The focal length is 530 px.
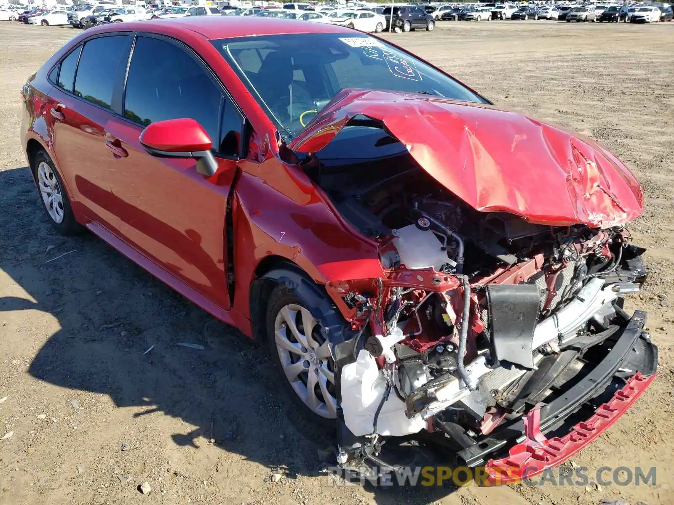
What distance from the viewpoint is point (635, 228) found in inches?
196

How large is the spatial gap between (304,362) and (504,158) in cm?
135

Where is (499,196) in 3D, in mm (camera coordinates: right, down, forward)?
(643, -223, 2115)

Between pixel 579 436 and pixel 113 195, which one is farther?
pixel 113 195

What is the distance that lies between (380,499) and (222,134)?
6.54ft

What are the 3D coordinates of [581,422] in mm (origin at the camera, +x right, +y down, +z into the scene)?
(1066, 744, 2334)

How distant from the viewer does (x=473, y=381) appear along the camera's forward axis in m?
2.15

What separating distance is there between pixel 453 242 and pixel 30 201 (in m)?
5.27

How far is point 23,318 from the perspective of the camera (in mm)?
3838

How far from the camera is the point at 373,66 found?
11.6 feet

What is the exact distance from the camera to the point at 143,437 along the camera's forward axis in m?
2.78

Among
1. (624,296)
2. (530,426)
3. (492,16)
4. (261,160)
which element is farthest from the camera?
(492,16)

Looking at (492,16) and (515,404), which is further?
(492,16)

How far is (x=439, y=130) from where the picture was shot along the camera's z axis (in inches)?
86.9

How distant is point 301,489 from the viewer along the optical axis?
97.0 inches

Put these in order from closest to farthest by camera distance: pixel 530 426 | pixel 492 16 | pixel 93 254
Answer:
pixel 530 426, pixel 93 254, pixel 492 16

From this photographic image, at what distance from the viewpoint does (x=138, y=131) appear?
11.1 ft

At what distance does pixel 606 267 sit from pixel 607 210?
2.30 ft

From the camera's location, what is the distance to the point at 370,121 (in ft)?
8.15

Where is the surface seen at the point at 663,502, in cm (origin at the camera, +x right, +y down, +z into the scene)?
(145, 111, 238)

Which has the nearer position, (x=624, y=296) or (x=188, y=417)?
(x=188, y=417)

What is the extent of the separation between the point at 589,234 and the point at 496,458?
125cm

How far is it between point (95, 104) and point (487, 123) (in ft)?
9.49
